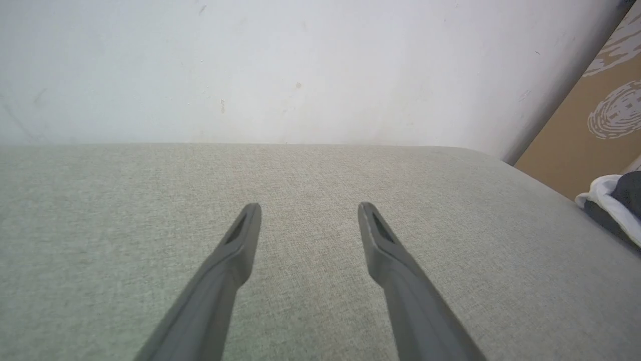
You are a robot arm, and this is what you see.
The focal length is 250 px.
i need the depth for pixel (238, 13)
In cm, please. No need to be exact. 33
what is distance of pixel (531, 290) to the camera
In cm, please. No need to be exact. 19
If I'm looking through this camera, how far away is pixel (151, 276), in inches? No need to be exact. 5
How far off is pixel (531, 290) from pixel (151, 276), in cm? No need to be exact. 27
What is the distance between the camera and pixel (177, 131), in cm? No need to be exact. 40
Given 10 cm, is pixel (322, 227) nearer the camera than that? Nope.
